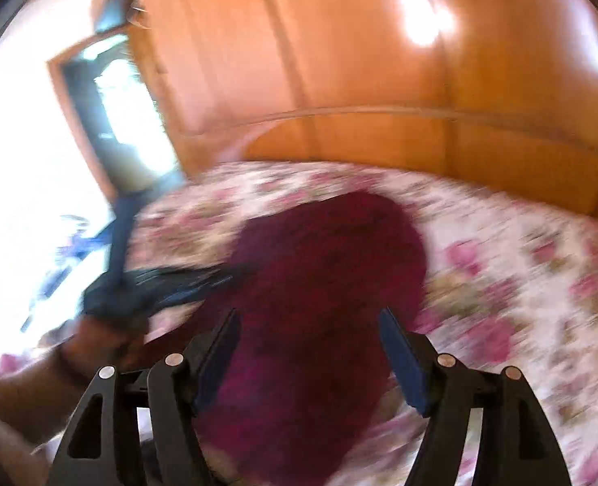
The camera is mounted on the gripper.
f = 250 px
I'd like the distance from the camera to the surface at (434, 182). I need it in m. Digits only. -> 0.37
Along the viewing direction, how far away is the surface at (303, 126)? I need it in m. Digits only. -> 0.65
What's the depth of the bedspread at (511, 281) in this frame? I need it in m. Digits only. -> 0.20
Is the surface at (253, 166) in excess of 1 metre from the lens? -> no
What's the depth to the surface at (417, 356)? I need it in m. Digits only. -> 0.07
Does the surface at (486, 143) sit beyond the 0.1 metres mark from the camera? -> yes
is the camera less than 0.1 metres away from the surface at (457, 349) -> no
